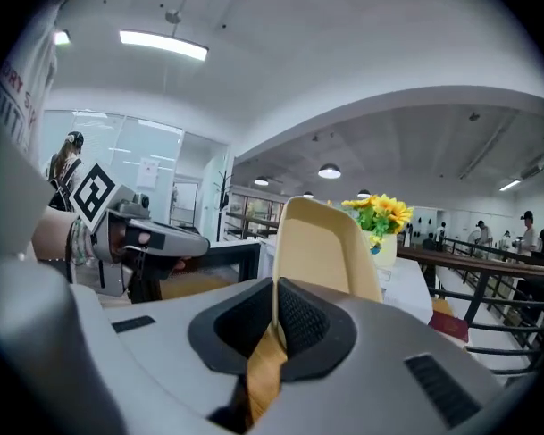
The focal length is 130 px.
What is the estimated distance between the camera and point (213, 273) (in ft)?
1.00

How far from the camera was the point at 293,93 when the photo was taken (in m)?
1.35

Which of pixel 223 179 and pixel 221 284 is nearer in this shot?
pixel 221 284

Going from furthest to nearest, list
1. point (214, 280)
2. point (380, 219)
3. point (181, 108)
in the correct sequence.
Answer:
point (181, 108) > point (214, 280) > point (380, 219)

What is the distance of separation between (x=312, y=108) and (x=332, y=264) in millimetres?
1569

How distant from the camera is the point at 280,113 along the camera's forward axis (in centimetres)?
152.5

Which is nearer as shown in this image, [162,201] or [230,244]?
[230,244]

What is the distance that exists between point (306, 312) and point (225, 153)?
2.83m

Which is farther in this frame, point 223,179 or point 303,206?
point 223,179

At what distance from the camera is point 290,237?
158 mm

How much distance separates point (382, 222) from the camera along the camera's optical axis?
245mm

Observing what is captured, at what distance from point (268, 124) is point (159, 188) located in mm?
1974

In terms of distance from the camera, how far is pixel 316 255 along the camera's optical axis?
156 mm

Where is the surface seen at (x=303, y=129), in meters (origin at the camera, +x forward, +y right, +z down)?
(1.352, 0.347, -1.009)

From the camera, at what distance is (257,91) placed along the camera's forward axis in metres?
2.02

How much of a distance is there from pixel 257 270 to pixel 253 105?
9.701 feet

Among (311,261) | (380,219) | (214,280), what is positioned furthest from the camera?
(214,280)

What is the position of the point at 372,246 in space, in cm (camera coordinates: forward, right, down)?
(25.2, 22.2, 6.7)

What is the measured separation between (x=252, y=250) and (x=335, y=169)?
2821 mm

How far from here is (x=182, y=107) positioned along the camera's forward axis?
171.0 centimetres

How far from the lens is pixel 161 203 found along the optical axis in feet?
6.16

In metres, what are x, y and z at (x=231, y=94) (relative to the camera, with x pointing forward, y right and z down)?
(2.030, -0.811, -2.375)

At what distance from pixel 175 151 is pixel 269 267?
2513 millimetres
